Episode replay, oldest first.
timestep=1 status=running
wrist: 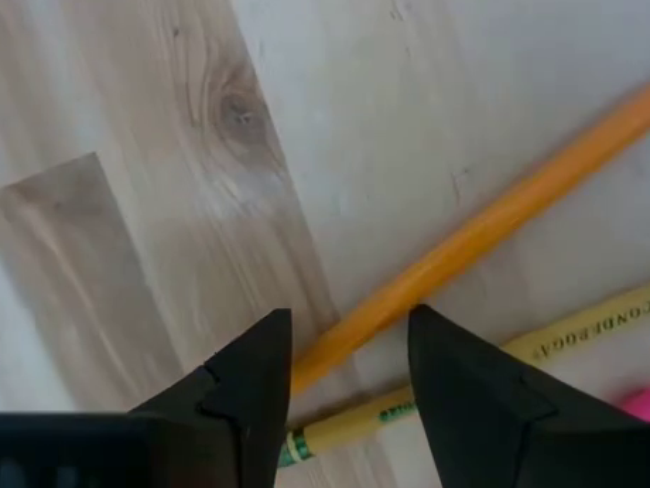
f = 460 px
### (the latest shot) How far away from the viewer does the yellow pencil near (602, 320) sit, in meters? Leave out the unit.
0.103

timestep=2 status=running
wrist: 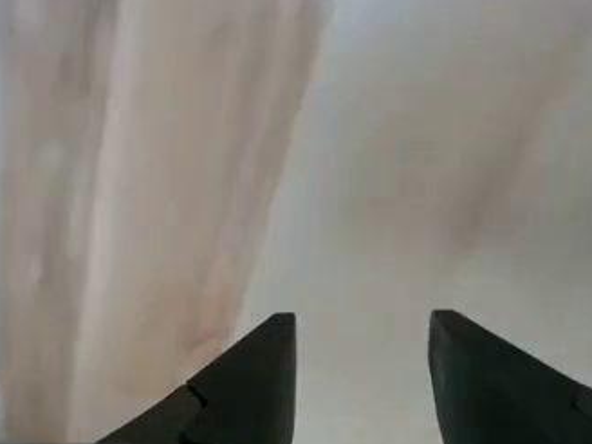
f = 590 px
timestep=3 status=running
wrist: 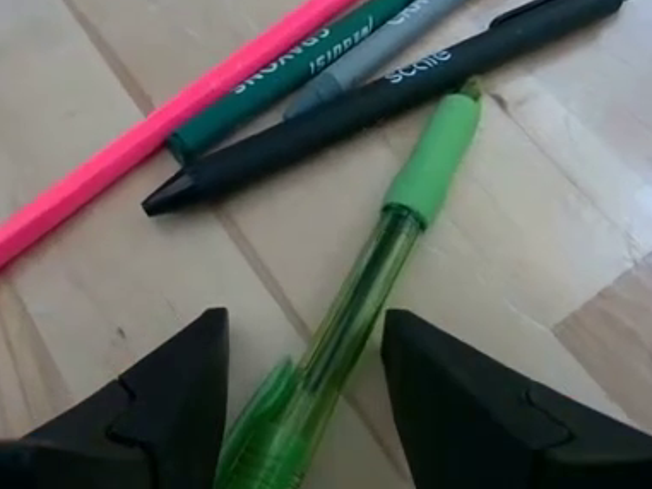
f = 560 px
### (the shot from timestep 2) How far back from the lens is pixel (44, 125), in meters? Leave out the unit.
0.147

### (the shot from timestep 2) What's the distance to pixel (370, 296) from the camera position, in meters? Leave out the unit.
0.137

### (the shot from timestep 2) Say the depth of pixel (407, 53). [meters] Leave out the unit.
0.111

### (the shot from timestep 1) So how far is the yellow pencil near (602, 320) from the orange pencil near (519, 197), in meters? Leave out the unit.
0.035

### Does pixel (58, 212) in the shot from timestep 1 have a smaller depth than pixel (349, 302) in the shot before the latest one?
Yes.

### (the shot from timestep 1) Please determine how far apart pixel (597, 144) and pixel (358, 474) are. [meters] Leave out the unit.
0.094

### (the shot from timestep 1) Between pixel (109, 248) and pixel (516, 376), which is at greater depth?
pixel (109, 248)

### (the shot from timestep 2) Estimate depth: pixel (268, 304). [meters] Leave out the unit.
0.148

